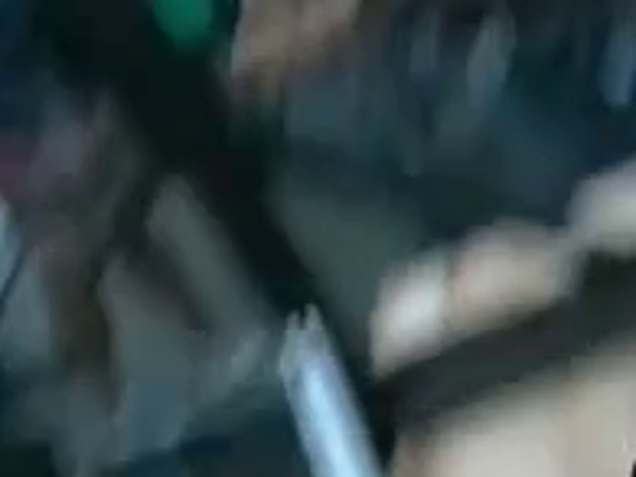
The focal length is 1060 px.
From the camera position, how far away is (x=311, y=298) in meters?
0.63

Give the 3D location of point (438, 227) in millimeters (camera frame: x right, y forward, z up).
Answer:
(69, 613, 6)

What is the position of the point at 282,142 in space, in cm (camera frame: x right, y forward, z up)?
(-1.9, 58.6, 5.1)

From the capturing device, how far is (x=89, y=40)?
54.5 centimetres

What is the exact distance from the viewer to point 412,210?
0.61 metres

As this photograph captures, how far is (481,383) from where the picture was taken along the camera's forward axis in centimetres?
66.3

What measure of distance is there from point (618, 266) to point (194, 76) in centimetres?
26.7

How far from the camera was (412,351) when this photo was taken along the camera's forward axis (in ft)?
2.40

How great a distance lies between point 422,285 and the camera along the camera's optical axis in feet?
2.64

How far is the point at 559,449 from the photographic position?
0.60 m

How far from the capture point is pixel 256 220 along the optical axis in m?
0.60

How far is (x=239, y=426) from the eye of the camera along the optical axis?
2.458 ft

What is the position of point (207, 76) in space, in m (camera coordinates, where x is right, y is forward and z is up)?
(-0.057, 0.562, 0.082)
